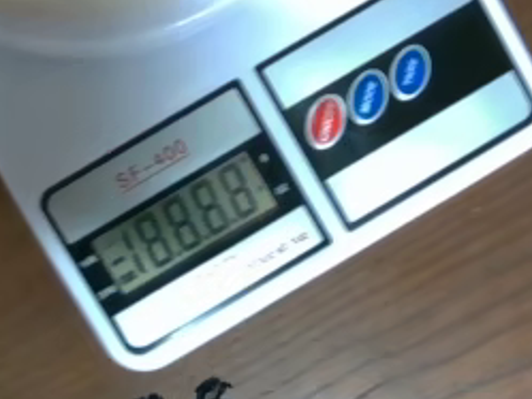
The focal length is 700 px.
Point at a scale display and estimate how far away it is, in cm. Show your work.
Position in the image: (225, 199)
Edge pixels: (108, 269), (261, 179)
Size in pixels = √((261 − 108)² + (269 − 179)²) = 178 px
True size ≈ 5.1 cm
Depth = focal length × true size / size in pixels = 700 × 5.1 / 178 = 20.1 cm
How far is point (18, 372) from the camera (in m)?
0.217
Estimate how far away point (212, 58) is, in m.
0.199
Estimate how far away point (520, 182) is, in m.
0.216
